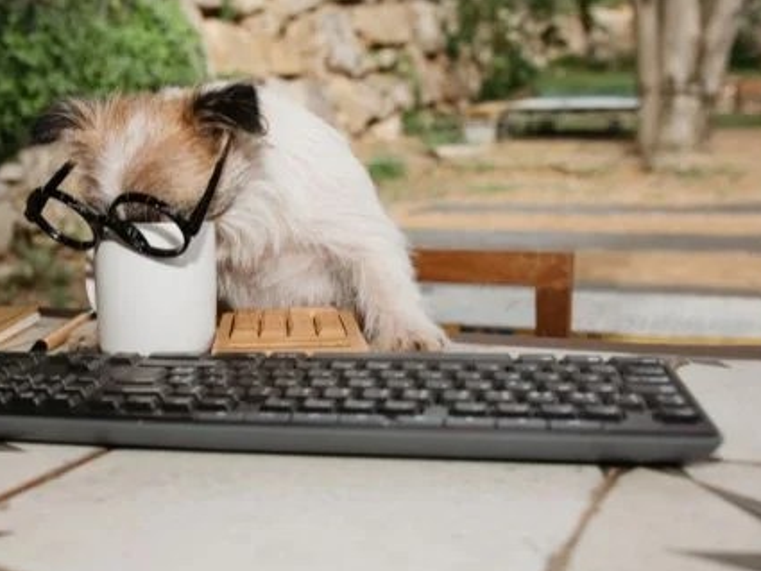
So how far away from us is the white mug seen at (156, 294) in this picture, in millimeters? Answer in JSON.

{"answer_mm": 936}

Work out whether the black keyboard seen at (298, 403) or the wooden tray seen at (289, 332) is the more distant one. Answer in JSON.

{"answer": "wooden tray"}

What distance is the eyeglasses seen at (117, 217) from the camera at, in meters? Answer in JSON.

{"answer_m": 0.934}

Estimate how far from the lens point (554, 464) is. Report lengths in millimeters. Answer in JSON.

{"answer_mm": 718}

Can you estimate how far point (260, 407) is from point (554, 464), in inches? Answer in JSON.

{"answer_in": 6.1}

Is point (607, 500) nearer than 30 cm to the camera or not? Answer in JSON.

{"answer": false}

